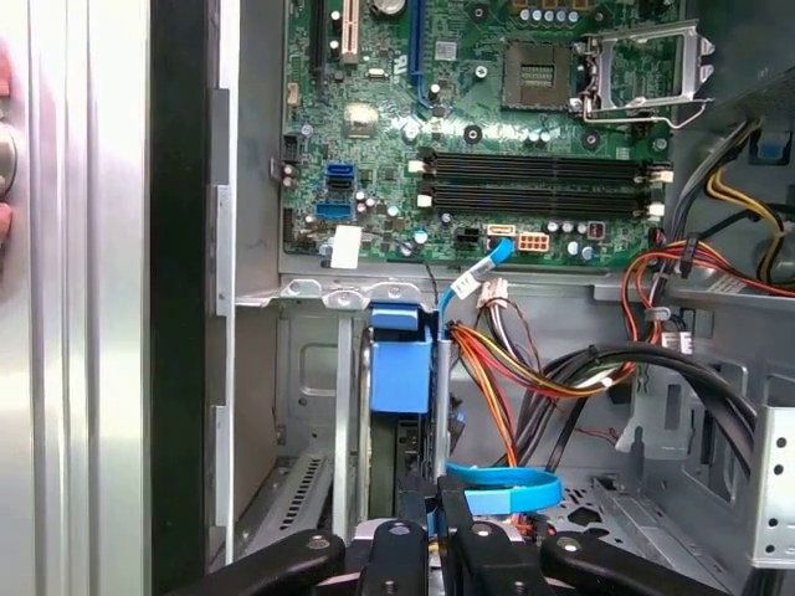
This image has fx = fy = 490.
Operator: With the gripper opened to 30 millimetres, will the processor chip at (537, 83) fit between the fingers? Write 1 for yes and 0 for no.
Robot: 0
